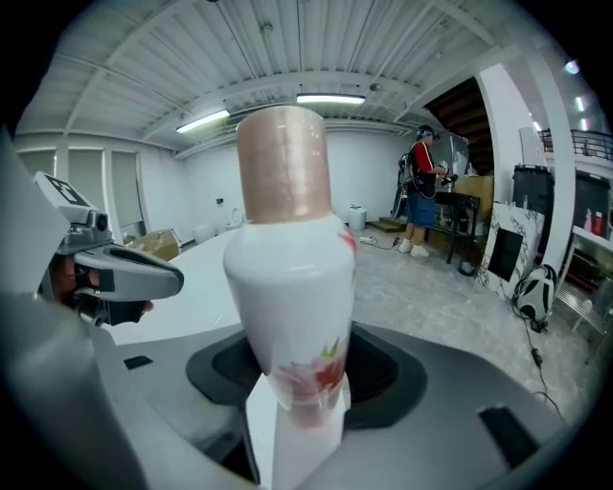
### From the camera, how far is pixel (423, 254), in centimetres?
164.8

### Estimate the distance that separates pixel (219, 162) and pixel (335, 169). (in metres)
2.999

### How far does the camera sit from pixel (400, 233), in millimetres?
2703

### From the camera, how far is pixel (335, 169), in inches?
131.3

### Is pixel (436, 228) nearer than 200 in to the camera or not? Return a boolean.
True

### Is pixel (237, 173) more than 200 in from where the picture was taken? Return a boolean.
False

